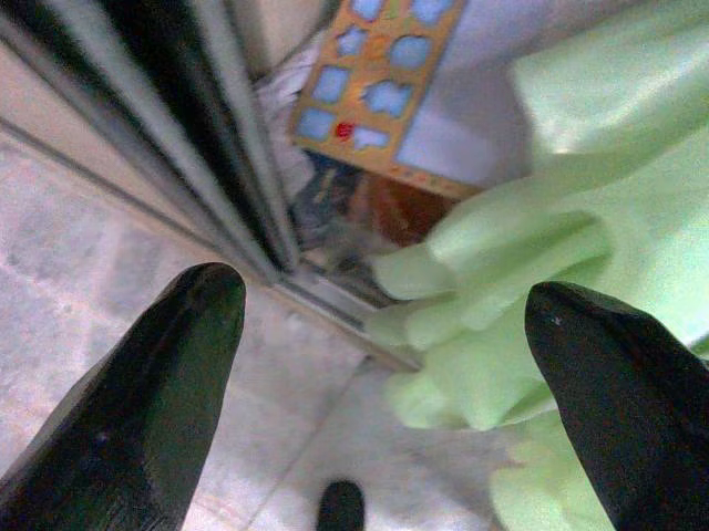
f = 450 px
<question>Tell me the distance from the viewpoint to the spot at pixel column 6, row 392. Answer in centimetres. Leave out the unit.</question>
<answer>66.5</answer>
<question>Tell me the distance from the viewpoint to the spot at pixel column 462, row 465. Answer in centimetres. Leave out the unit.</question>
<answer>66.1</answer>
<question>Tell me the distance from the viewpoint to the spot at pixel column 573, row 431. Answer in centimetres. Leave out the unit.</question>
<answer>8.6</answer>
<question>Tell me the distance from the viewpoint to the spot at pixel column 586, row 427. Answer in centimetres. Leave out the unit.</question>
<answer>8.1</answer>
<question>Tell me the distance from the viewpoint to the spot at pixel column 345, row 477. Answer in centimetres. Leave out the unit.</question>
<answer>66.5</answer>
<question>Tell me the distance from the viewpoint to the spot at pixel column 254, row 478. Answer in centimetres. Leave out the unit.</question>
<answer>66.1</answer>
